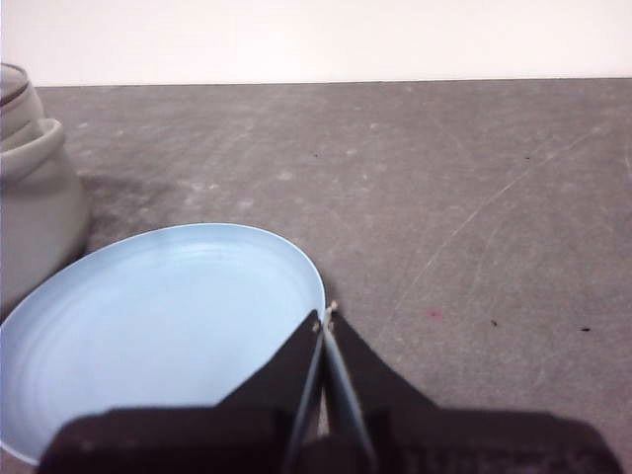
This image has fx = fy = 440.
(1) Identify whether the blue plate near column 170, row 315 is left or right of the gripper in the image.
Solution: left
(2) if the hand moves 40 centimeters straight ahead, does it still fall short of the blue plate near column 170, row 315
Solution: no
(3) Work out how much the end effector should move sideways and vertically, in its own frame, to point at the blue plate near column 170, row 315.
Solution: 10.5 centimeters to the left, then 9.0 centimeters down
